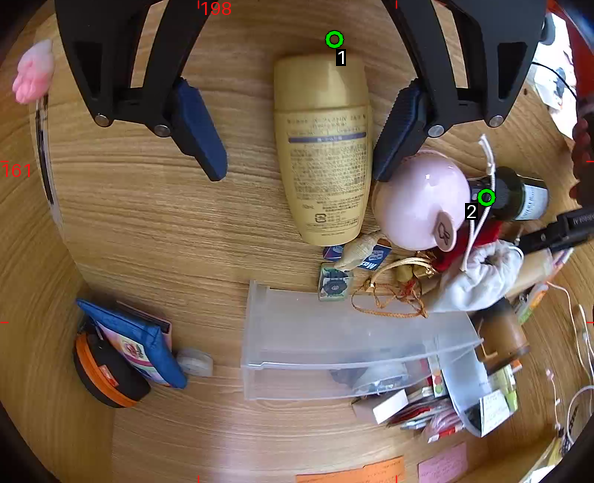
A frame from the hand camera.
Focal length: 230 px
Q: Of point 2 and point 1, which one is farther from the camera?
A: Point 2
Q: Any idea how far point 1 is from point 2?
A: 0.128 m
